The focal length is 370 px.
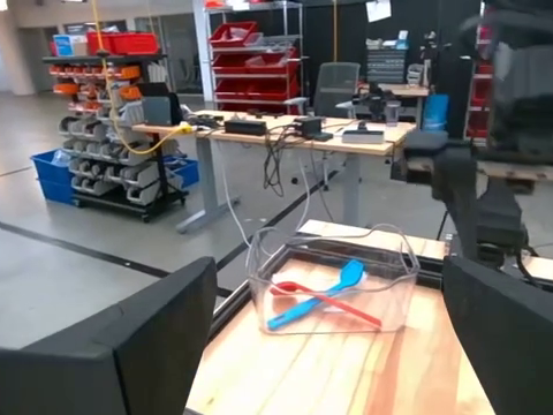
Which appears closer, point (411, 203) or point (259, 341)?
point (259, 341)

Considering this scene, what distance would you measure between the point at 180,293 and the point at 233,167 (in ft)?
13.825

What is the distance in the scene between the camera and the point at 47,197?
3.582m

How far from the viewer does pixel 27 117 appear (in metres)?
5.939

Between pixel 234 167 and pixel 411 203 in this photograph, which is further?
pixel 234 167

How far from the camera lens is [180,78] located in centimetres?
578.4

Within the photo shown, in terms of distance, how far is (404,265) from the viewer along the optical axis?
2.220ft

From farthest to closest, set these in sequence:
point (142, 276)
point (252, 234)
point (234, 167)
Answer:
point (234, 167) → point (252, 234) → point (142, 276)

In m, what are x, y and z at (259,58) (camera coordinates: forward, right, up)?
(4.967, -0.215, 1.975)

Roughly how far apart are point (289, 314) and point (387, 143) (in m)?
1.507

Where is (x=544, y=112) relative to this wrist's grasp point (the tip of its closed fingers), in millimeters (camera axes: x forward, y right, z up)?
(126, 161, 83)

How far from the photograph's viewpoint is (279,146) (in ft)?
6.873

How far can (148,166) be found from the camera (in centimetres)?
297.5

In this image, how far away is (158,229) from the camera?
289.8cm

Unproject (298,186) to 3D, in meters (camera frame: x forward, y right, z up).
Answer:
(3.646, 0.224, 0.207)

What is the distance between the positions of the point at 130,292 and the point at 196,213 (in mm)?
980

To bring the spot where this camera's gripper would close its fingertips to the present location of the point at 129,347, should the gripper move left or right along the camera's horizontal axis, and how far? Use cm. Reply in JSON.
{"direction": "left", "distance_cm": 4.1}

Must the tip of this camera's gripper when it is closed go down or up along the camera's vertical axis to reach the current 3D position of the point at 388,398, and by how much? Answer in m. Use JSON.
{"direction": "down", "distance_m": 0.216}

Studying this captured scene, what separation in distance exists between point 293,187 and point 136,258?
5.362ft

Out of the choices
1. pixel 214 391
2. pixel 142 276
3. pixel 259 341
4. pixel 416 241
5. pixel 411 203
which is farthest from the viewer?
pixel 411 203

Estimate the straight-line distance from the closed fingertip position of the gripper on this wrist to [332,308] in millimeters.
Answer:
517

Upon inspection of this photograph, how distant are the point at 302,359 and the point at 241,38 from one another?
512.6 cm

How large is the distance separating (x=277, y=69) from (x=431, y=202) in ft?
8.987

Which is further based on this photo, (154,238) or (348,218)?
(154,238)

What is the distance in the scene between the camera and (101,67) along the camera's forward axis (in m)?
2.663

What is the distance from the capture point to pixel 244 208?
10.611 ft

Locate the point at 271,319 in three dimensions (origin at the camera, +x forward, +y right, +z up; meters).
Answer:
(0.589, -0.007, -0.178)
